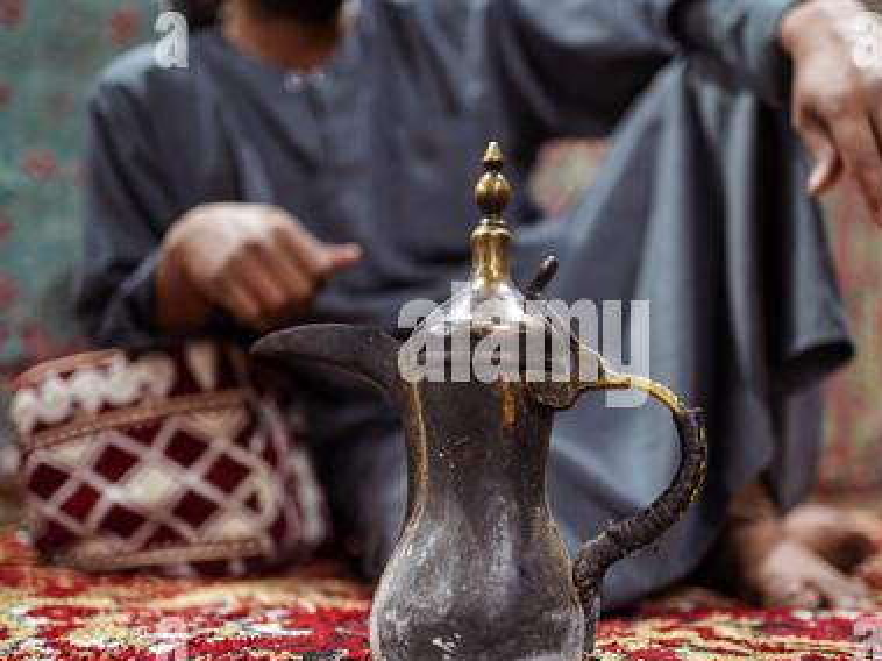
Of the pair the tarnished metal dallah near (492, 471) and the red and white embroidered cushion near (164, 464), the one farther out is the red and white embroidered cushion.
Measured in 3D, the distance from the tarnished metal dallah near (492, 471) to the red and white embroidered cushion near (164, 464) is 2.1 ft.
